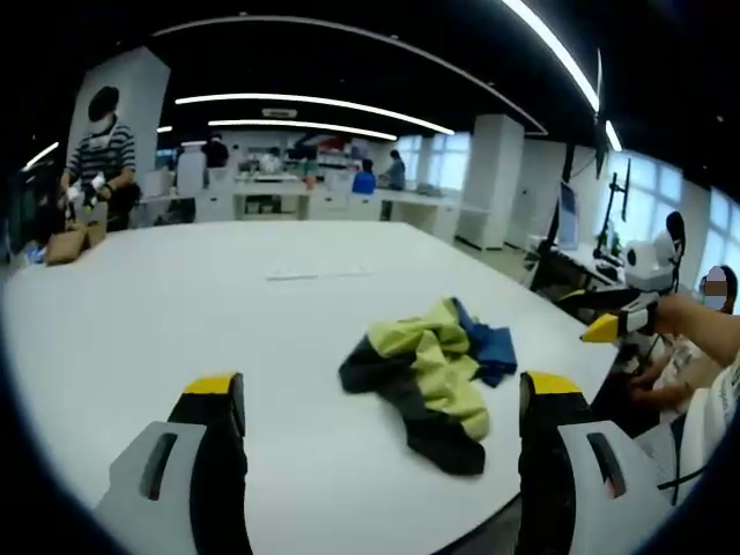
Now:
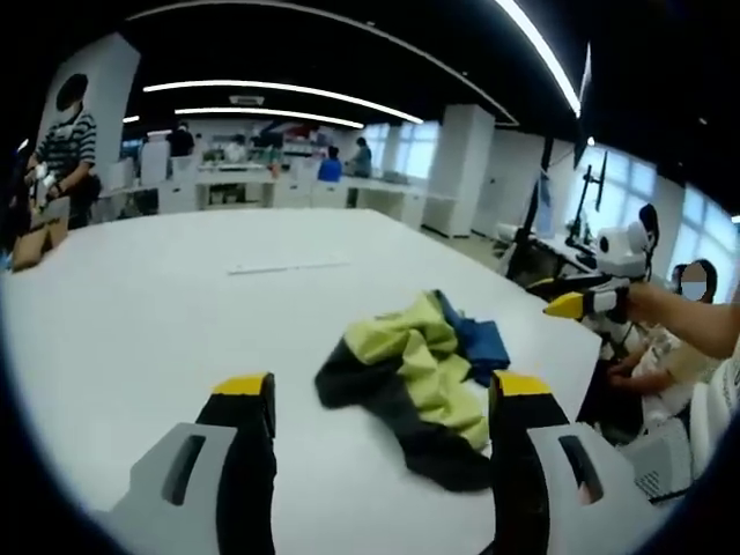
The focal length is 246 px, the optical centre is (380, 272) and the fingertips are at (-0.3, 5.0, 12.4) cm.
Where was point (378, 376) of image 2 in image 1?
[391, 367]
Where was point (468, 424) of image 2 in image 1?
[469, 415]
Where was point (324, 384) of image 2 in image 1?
[348, 373]
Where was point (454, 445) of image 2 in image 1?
[454, 432]
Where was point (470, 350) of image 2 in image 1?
[480, 352]
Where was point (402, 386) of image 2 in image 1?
[413, 378]
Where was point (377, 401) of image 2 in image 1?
[390, 390]
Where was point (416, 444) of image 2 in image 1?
[420, 429]
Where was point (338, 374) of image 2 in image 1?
[360, 365]
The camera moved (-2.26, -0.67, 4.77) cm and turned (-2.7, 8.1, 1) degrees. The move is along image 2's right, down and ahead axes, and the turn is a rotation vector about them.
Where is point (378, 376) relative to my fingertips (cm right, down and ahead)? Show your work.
In image 1: (391, 367)
Lens distortion: small
Without the rotation = (391, 367) rotated by (2.7, -8.1, -1) degrees = (358, 354)
Parallax in y = 354 - 376 = -22 px
Pixels from centre = 354 - 272 = 82 px
Depth = (focal length * move down - pixels from centre * move ahead) / parallax = (246 * (-0.67) - 82 * 4.77) / (-22) = (-164.82 - 391.14) / (-22) = -555.96 / (-22) = 25.3 cm
Right of the camera ≈ -0.2 cm
Down from the camera ≈ 11.4 cm
Offset = (right, down, depth) - fingertips = (-0.2, 11.4, 25.3) - (-0.3, 5.0, 12.4) = (0.1, 6.4, 12.9) cm
Between the fingers? no
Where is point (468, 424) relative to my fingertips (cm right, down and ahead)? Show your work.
In image 1: (469, 415)
Lens distortion: large, but it mostly cancels out here
Without the rotation = (469, 415) rotated by (2.7, -8.1, -1) degrees = (432, 394)
Parallax in x = 432 - 468 = -36 px
Pixels from centre = 432 - 380 = 52 px
Depth = (focal length * move right - pixels from centre * move ahead) / parallax = (246 * (-2.26) - 52 * 4.77) / (-36) = (-555.96 - 248.04) / (-36) = -804 / (-36) = 22.3 cm
Right of the camera ≈ 9.9 cm
Down from the camera ≈ 17.0 cm
Offset = (right, down, depth) - fingertips = (9.9, 17.0, 22.3) - (-0.3, 5.0, 12.4) = (10.2, 12.0, 9.9) cm
Between the fingers? no
